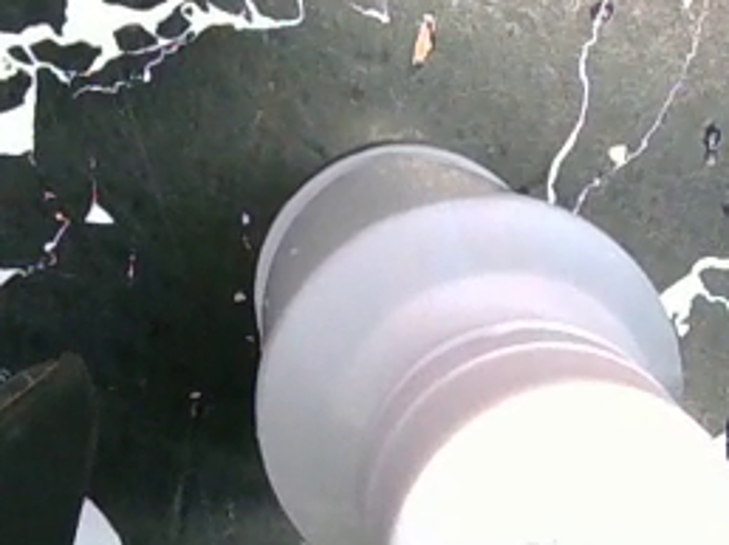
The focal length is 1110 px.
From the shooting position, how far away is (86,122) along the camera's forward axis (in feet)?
0.552

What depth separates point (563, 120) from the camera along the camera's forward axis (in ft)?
0.580

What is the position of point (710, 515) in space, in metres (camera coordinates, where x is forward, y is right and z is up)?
(0.082, 0.026, -0.018)

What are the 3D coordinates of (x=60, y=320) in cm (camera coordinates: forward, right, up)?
(17.4, -4.7, -0.7)

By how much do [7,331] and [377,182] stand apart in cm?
6.5

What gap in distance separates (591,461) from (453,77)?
0.338 feet

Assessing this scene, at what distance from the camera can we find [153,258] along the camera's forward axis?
174 millimetres

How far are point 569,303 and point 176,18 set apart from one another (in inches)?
3.57

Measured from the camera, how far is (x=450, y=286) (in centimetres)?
10.0

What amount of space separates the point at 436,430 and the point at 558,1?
109 millimetres

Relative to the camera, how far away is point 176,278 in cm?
17.5

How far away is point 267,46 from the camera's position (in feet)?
0.555

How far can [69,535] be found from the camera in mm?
141

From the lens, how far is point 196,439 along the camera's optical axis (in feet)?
0.594

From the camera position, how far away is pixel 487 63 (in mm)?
173

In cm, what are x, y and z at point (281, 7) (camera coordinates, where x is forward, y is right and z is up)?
(16.8, -1.2, 4.0)

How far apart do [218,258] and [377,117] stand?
33 mm
